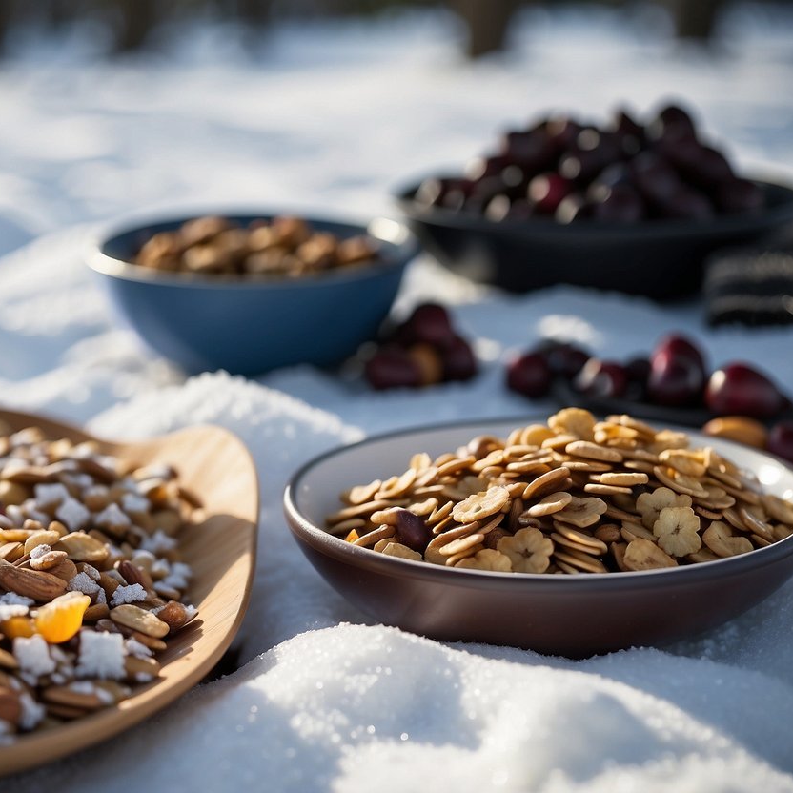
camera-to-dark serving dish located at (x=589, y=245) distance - 843 millimetres
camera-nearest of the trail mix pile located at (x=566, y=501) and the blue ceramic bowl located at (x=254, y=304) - the trail mix pile
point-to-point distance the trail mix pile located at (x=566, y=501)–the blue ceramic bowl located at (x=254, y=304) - 273 millimetres
